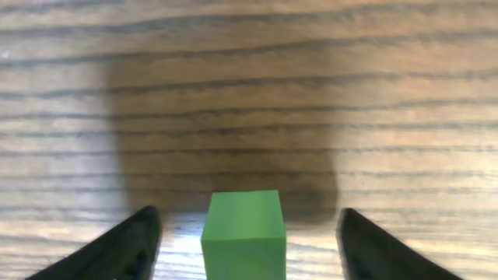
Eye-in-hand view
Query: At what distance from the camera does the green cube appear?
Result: About 7.3 centimeters.
